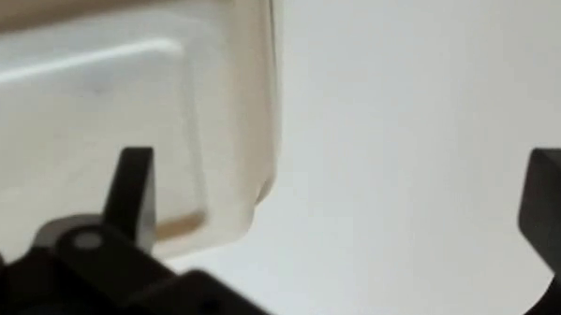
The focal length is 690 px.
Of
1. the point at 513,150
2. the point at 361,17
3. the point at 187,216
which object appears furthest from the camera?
the point at 513,150

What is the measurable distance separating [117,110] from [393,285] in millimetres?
322

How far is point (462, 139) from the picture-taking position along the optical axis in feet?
1.280

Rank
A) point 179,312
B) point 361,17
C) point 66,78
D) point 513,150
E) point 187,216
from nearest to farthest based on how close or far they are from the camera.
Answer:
point 179,312
point 66,78
point 187,216
point 361,17
point 513,150

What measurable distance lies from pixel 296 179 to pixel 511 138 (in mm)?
130

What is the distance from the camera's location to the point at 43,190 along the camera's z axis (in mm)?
197

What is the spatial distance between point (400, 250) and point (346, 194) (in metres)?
0.077

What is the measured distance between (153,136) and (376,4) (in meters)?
0.145

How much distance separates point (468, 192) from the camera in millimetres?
426

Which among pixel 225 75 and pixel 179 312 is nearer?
pixel 179 312

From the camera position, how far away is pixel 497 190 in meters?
0.434

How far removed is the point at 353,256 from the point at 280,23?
7.42 inches

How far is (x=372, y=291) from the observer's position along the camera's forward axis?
1.531ft

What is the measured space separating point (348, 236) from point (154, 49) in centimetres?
25.8

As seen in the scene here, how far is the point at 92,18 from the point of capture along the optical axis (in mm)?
168

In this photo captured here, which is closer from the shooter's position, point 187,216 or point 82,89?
point 82,89

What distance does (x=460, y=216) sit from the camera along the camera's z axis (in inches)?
17.34

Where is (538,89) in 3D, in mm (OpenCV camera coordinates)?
(137, -37, 383)

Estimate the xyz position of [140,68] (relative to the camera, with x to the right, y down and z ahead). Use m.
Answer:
(-0.038, -0.024, 0.182)

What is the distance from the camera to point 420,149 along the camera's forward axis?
38.3cm

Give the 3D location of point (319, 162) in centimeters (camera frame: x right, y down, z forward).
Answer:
(2.0, 0.2, 36.1)

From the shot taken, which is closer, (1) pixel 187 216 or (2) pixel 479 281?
(1) pixel 187 216

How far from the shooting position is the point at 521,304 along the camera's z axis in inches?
21.82
